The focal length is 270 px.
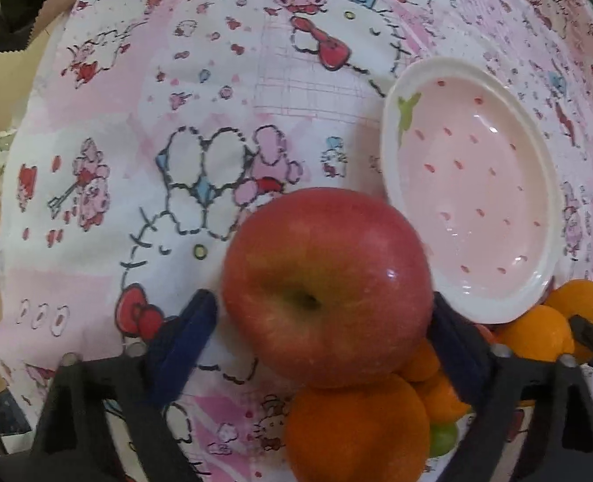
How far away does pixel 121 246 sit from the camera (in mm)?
122

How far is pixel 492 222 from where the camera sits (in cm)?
17.1

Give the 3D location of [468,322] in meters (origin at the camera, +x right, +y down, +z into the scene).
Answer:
(0.061, 0.031, 0.081)

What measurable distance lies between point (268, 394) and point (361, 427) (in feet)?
0.19

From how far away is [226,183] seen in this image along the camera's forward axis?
135mm

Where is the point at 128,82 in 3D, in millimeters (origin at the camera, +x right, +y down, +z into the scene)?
(-109, -96, 126)

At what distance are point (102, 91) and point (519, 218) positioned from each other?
33.4 centimetres

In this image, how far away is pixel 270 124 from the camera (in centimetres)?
14.2

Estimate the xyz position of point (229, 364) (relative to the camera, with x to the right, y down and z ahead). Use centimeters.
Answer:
(-3.3, 6.0, 12.0)

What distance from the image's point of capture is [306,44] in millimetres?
149

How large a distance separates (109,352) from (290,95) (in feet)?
0.57

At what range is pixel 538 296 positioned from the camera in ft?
0.47

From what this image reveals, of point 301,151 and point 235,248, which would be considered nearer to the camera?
point 235,248

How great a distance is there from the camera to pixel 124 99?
0.413ft

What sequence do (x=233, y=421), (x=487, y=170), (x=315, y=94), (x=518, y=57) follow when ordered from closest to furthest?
(x=233, y=421) → (x=315, y=94) → (x=487, y=170) → (x=518, y=57)

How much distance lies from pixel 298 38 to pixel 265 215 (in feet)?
0.46

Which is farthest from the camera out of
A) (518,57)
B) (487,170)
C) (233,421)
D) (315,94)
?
(518,57)

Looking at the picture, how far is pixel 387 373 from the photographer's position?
9.2 centimetres

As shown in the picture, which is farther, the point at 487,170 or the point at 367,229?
the point at 487,170

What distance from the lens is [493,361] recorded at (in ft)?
0.20

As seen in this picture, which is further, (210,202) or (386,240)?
(210,202)

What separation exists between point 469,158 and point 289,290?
0.577ft

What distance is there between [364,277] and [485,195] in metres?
0.16
